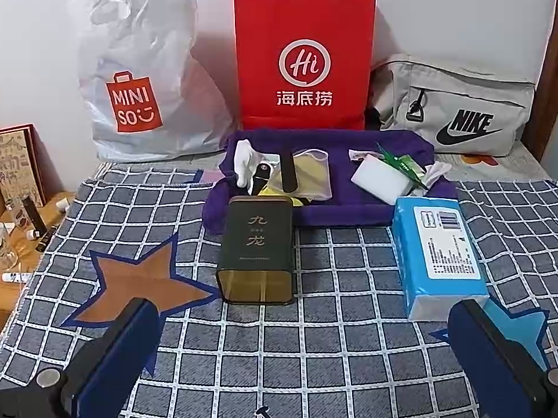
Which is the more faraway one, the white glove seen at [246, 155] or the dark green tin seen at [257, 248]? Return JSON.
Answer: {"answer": "white glove"}
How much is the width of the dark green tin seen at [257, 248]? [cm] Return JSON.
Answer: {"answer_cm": 7.9}
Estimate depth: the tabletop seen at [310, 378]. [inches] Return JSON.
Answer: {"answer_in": 12.6}
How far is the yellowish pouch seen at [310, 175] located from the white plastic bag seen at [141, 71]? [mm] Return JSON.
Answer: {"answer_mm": 297}
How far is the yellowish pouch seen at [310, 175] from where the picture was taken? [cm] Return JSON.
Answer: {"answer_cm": 52.3}
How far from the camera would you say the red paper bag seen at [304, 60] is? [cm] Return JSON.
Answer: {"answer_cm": 55.7}
